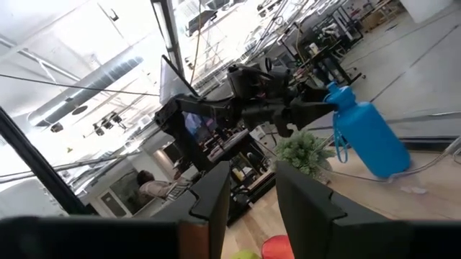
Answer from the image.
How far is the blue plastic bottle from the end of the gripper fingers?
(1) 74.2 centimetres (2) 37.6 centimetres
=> 2
